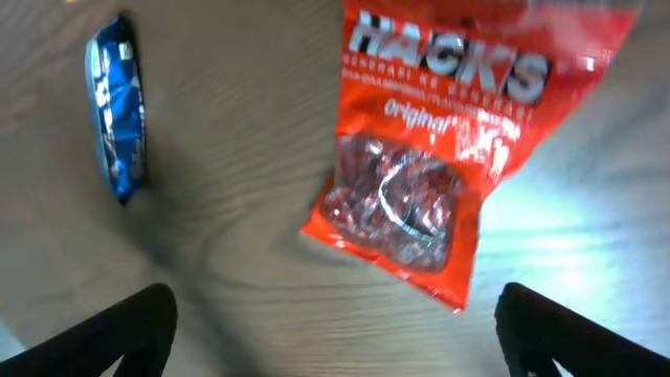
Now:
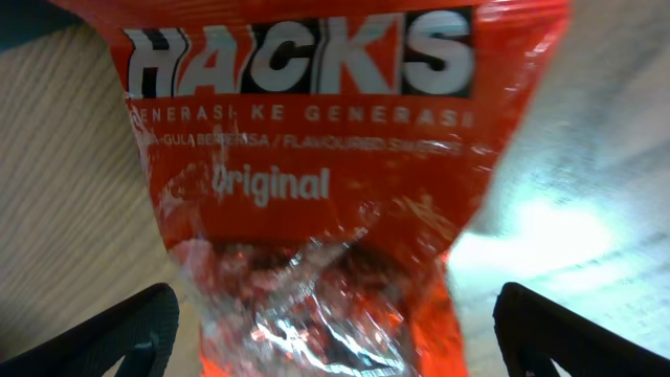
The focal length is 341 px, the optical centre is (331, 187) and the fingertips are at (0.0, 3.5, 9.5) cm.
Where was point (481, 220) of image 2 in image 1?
[512, 181]
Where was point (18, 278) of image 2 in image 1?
[192, 132]
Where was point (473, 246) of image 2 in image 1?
[501, 199]
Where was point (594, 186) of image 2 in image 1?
[585, 185]
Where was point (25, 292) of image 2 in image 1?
[193, 143]
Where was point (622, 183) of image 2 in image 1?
[604, 188]
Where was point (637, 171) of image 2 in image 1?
[615, 183]
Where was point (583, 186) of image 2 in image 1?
[580, 183]
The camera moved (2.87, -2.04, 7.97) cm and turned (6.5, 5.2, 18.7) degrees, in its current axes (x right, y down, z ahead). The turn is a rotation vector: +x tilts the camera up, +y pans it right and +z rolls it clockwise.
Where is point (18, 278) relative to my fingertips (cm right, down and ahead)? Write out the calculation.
In image 1: (192, 132)
Lens distortion: small
Without the rotation = (192, 132) rotated by (-6.5, -5.2, -18.7) degrees = (151, 223)
Disparity in x = 151 - 18 = 133 px
Pixels from centre = 151 - 331 = -180 px
Depth = (focal length * move right - pixels from centre * move ahead) / disparity = (341 * 2.87 - (-180) * 7.97) / 133 = (978.67 - (-1434.6)) / 133 = 2413.27 / 133 = 18.1 cm
Right of the camera ~ -16.9 cm
Down from the camera ~ 4.9 cm
From the fingertips = (right, down, depth) - fingertips = (-16.9, 4.9, 18.1) - (0.0, 3.5, 9.5) = (-16.9, 1.4, 8.6) cm
Between the fingers? no
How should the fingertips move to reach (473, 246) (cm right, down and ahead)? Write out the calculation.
In image 1: (501, 199)
Lens distortion: small
Without the rotation = (501, 199) rotated by (-6.5, -5.2, -18.7) degrees = (466, 188)
Disparity in y = 188 - 246 = -58 px
Pixels from centre = 188 - 187 = 1 px
Depth = (focal length * move down - pixels from centre * move ahead) / disparity = (341 * (-2.04) - 1 * 7.97) / (-58) = (-695.64 - 7.97) / (-58) = -703.61 / (-58) = 12.1 cm
Right of the camera = (x - centre x) * depth / focal length = (473 - 331) * 12.1 / 341 = 5.0 cm
Down from the camera = (y - centre y) * depth / focal length = (246 - 187) * 12.1 / 341 = 2.1 cm
From the fingertips = (right, down, depth) - fingertips = (5.0, 2.1, 12.1) - (0.0, 3.5, 9.5) = (5.0, -1.4, 2.6) cm
Between the fingers? no
